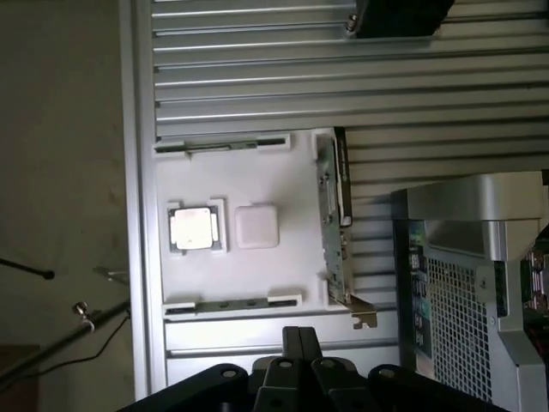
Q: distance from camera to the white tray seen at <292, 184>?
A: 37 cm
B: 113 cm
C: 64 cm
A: A
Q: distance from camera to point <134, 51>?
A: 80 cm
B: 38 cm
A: B
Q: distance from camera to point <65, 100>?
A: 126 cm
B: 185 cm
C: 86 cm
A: A
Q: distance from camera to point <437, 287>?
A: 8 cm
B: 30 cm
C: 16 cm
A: B
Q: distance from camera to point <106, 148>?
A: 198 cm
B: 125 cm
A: B
